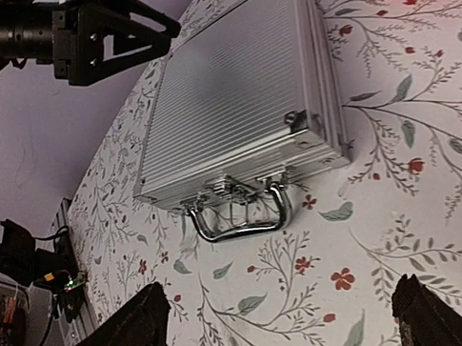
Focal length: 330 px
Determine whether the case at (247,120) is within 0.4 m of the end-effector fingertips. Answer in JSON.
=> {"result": true}
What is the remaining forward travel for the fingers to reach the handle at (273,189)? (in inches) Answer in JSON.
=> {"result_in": 6}
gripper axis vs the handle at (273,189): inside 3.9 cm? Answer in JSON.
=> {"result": false}
